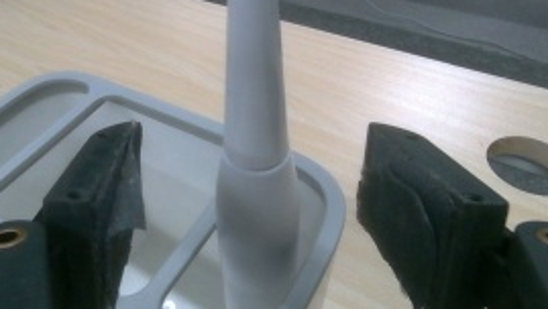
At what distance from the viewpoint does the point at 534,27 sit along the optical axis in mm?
1610

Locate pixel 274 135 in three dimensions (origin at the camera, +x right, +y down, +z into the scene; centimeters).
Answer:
(0.0, -0.5, 10.3)

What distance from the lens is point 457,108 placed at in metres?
0.34

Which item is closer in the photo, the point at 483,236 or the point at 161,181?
the point at 483,236

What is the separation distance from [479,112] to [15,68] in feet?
1.27

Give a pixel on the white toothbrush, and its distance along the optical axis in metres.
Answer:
(253,72), 0.096 metres

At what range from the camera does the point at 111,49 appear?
1.288 feet

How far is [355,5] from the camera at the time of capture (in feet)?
5.60

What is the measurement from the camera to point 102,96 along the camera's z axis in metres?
0.18

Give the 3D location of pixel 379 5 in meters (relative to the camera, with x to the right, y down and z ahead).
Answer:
(0.394, -0.567, 1.704)

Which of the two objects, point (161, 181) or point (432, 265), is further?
point (161, 181)

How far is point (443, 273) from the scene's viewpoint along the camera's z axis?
0.259 feet

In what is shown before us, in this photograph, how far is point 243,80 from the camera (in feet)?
0.32

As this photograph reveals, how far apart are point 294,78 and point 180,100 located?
9.5 cm

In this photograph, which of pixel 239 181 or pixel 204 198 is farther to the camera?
pixel 204 198

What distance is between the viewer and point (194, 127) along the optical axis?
0.562ft

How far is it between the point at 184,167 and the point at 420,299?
13.1 cm

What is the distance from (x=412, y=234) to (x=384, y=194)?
11 millimetres
